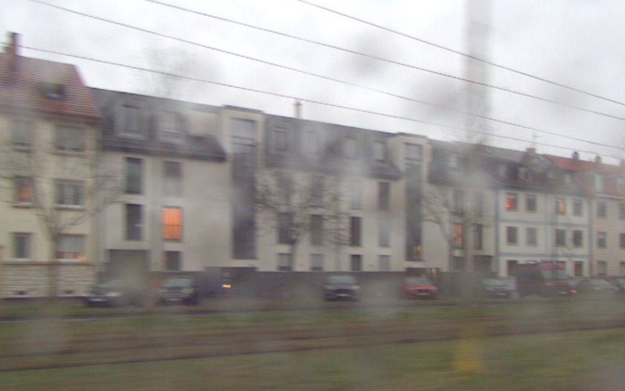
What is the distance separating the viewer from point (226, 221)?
41750 millimetres

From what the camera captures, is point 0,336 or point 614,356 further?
point 0,336

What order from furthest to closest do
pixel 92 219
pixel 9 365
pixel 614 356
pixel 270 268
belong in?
pixel 270 268
pixel 92 219
pixel 614 356
pixel 9 365

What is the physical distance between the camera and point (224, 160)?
42071 millimetres

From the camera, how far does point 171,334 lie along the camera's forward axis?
1135 cm

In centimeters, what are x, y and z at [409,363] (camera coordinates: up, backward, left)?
(-215, -822, -128)

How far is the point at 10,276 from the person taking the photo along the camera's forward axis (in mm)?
33072

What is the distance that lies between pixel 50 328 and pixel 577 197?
207 ft

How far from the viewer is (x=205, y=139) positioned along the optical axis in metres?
42.1

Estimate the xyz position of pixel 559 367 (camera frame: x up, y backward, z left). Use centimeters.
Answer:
(-207, -784, -306)

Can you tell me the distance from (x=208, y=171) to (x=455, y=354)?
3344cm

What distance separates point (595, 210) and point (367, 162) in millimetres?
31267

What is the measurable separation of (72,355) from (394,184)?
145 feet

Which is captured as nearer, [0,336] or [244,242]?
[0,336]

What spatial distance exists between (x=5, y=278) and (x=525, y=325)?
2898 centimetres

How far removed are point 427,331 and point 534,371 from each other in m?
4.88

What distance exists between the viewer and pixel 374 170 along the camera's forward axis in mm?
49724

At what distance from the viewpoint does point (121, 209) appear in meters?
37.4

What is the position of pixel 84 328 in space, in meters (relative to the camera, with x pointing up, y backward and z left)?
(-2.68, -12.42, 4.83)

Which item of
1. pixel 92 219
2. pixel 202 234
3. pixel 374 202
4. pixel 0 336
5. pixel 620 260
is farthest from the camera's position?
pixel 620 260

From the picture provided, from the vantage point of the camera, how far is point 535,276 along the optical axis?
45.1 m

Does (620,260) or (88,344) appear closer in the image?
(88,344)

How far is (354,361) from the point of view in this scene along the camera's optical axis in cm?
839
